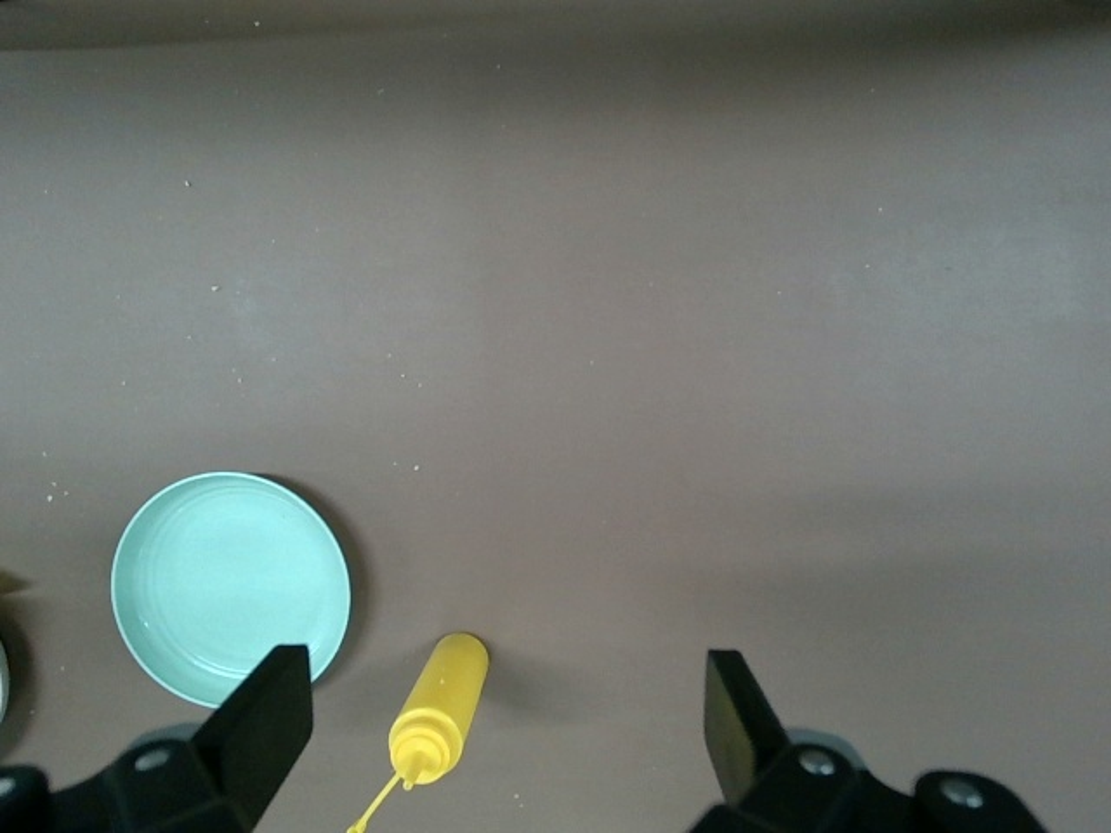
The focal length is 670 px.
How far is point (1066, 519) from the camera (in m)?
0.539
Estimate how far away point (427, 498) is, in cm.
55.8
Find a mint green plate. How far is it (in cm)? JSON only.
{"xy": [230, 571], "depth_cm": 56.3}
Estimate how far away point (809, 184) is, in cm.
53.0
